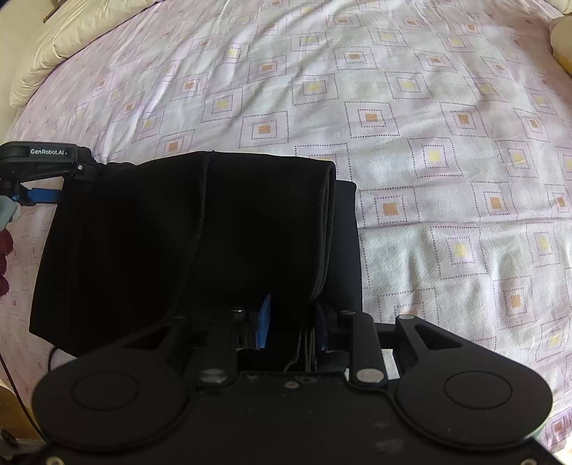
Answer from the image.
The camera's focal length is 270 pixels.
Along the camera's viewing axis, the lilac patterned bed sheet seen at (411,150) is 0.18 meters out.
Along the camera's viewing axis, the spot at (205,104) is 0.23 meters out.
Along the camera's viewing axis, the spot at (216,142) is 0.21 meters out.
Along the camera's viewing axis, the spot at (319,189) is 0.13 meters out.
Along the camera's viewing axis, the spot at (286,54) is 0.23 meters out.
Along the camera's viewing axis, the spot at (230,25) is 0.27 meters out.
